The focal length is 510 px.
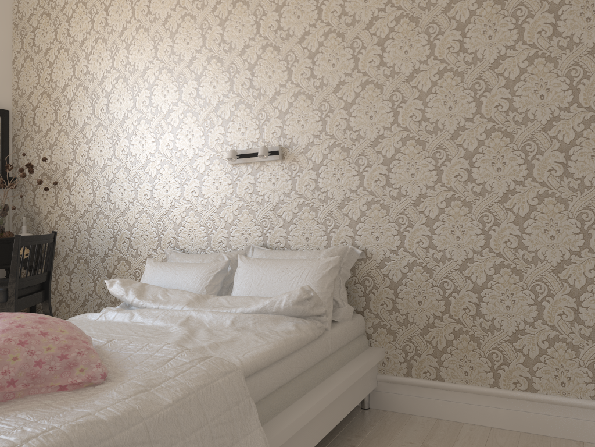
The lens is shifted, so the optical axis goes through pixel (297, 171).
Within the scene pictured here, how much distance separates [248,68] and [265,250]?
39.3 inches

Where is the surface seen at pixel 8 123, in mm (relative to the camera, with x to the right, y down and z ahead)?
(-2109, -350, 3741)

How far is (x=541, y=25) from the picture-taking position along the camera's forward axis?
213cm

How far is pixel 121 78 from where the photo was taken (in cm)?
328

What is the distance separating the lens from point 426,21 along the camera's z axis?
93.0 inches

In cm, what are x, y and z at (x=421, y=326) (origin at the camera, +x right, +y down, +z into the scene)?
(56, 69, 231)

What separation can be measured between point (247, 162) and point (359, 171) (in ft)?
2.12

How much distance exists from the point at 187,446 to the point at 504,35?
1951 millimetres

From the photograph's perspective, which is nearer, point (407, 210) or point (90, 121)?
point (407, 210)

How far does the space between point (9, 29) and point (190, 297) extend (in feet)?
9.10

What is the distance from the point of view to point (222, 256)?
269 cm

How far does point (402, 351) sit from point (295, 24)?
1701 millimetres

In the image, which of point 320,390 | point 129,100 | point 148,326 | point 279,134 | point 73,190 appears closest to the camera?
point 320,390

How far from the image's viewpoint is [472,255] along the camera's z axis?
2.22m

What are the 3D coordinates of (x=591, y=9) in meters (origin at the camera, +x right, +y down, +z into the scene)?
(1.17, -0.65, 2.05)

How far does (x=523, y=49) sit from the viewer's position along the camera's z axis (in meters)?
2.16

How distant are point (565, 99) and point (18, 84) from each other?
141 inches

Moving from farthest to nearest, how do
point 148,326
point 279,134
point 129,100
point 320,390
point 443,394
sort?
1. point 129,100
2. point 279,134
3. point 443,394
4. point 148,326
5. point 320,390

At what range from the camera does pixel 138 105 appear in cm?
320

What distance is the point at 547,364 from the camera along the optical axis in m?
2.06

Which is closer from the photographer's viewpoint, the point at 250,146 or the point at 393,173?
the point at 393,173

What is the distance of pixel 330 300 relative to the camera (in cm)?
219
